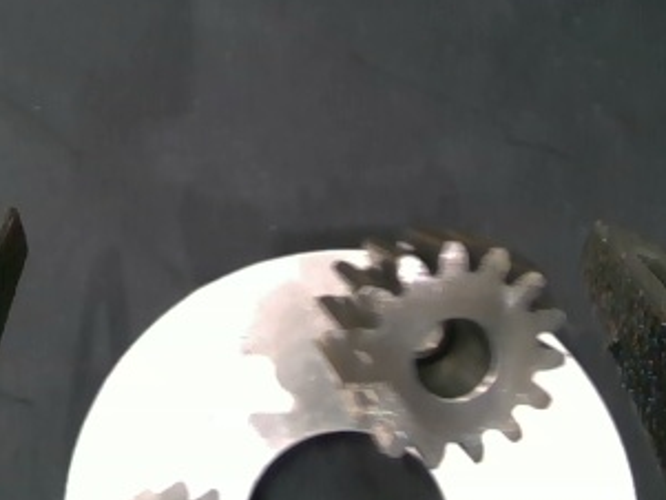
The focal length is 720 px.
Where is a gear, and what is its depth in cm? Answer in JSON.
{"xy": [436, 352], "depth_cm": 14.5}
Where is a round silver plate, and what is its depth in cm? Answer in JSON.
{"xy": [222, 392], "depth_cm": 16.9}
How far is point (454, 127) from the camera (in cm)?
18.3
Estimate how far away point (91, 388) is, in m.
0.185
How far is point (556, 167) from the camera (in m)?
0.181
